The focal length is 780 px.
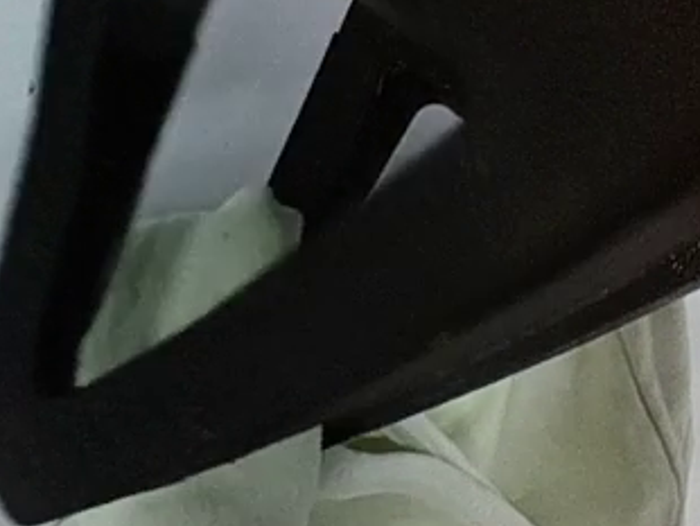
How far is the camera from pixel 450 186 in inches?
1.64

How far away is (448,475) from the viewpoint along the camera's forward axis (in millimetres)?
136

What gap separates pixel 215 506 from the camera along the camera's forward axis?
87mm

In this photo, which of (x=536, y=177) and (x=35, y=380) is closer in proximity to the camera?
(x=536, y=177)

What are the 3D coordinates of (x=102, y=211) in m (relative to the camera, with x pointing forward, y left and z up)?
(0.065, 0.022, 0.004)

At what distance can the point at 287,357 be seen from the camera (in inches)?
1.90

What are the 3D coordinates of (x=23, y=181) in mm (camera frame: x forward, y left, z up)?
(63, 28, 7)

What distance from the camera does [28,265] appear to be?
0.211 ft

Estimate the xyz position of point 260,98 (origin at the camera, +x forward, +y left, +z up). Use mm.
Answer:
(134, 15, 29)

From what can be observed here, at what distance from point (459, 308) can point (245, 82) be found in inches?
3.91

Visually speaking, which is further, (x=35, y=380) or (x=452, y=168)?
(x=35, y=380)

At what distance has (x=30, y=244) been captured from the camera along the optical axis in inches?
2.52

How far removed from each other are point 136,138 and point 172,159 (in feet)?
0.192

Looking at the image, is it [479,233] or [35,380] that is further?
[35,380]

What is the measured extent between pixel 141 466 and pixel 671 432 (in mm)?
155

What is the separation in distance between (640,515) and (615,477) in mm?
13

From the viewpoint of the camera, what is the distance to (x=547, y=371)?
0.515 ft

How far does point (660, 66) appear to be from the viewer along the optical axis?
0.114ft

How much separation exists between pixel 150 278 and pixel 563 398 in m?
0.091

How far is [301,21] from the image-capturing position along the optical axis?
0.142 meters
